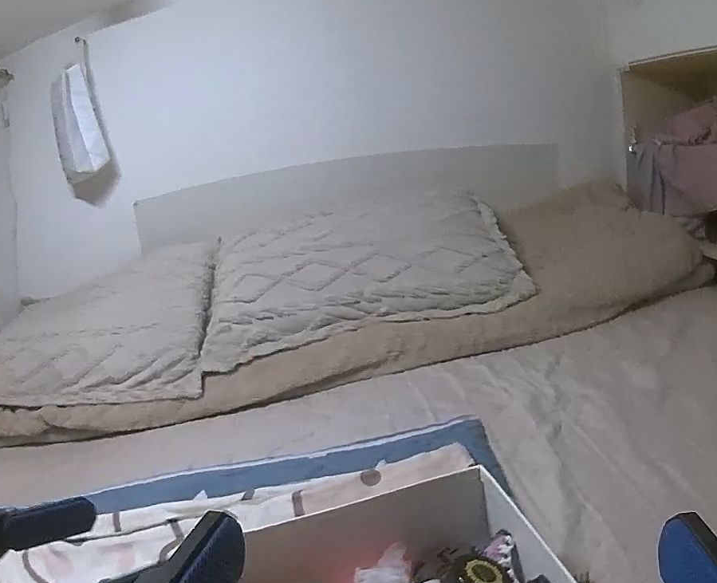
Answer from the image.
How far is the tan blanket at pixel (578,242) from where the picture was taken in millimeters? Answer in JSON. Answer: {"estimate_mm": 1098}
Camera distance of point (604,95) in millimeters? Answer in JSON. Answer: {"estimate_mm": 1267}
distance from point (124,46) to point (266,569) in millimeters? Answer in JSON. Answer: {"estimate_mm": 1296}
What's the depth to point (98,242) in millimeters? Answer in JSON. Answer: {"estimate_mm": 1231}
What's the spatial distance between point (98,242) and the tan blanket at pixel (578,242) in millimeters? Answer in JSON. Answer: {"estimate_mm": 1251}
